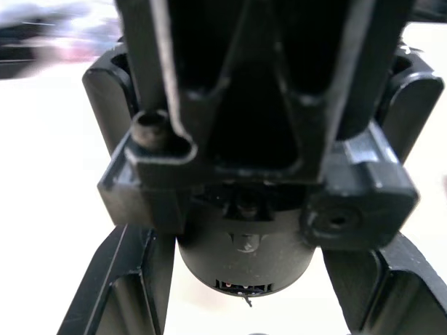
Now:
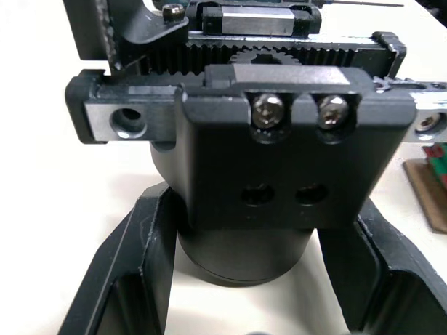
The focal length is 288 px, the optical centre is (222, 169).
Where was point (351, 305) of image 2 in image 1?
on the gripper
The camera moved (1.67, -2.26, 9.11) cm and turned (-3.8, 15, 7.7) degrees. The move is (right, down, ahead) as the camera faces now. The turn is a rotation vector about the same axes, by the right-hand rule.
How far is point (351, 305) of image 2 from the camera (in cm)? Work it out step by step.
Match in image 1: it moves with the camera, so can't triangulate
Estimated depth: about 6.9 cm
